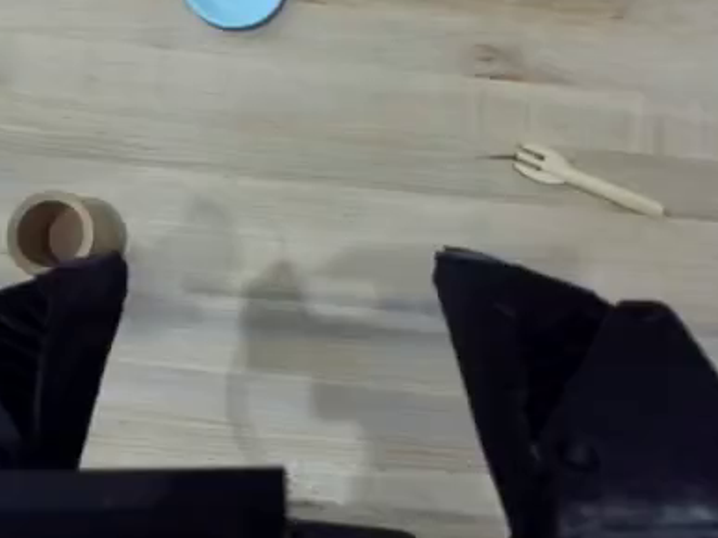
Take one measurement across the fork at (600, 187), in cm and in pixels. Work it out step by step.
True size: about 11.6 cm
Edge pixels: (517, 154), (665, 213)
Size in the image = sqrt((665 - 517)^2 + (213 - 154)^2) = 159 px
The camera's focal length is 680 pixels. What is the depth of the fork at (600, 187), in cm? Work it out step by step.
Depth = focal length * true size / size in the image = 680 * 11.6 / 159 = 49.6 cm
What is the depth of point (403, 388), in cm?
49.2
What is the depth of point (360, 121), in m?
0.507
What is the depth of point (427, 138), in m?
0.506
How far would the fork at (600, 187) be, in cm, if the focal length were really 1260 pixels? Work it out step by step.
Depth = focal length * true size / size in the image = 1260 * 11.6 / 159 = 91.9 cm
